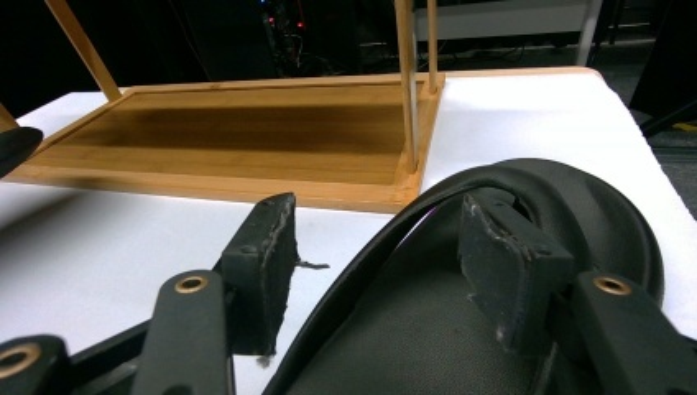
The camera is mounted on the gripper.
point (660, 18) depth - 181 cm
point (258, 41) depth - 169 cm
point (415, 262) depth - 19 cm
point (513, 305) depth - 7 cm
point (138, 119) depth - 45 cm
